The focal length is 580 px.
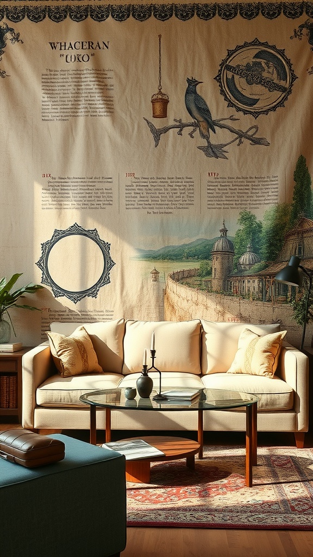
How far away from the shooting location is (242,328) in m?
4.61

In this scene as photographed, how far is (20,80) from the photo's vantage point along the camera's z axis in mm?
5066

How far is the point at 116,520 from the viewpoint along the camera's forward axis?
89.7 inches

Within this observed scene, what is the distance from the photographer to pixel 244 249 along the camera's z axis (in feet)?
16.3

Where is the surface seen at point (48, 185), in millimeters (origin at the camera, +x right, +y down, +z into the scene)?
(-945, -807, 5039)

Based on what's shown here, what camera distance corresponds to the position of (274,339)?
14.0 ft

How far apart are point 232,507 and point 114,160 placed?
3.14 meters

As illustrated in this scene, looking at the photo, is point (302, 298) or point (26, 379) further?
point (302, 298)

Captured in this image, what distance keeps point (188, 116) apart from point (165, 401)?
2737 millimetres

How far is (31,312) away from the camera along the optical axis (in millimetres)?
5031

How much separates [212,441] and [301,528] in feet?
5.01

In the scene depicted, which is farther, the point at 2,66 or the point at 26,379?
the point at 2,66

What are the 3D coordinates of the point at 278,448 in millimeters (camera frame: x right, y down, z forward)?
(831, 1157, 3941)

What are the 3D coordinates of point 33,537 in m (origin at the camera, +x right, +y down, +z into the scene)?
(-0.43, 0.90, 2.01)

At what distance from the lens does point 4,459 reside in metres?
2.25

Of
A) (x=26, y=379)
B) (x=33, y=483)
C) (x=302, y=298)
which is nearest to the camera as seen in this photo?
(x=33, y=483)

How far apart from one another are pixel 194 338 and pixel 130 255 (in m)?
0.95

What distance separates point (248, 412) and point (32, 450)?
4.74 feet

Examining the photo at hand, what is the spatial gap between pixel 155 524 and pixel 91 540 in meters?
0.54

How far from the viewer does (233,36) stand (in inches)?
197

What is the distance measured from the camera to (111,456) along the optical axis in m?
2.32

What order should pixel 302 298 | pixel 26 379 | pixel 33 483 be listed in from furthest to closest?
1. pixel 302 298
2. pixel 26 379
3. pixel 33 483

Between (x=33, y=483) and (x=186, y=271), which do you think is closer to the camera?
(x=33, y=483)
